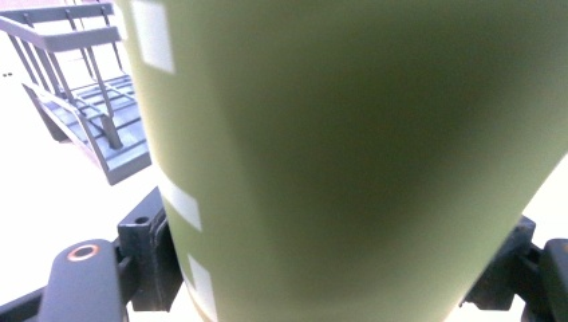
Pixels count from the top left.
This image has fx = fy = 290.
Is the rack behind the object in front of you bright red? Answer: No, it's grey.
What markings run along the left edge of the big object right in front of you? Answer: A row of pale, roughly rectangular patches runs down its left edge.
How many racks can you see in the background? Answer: Just one.
Tell me the distance from the camera to the surface at (47, 38). Tell me briefly. Answer: I'd estimate 0.151m.
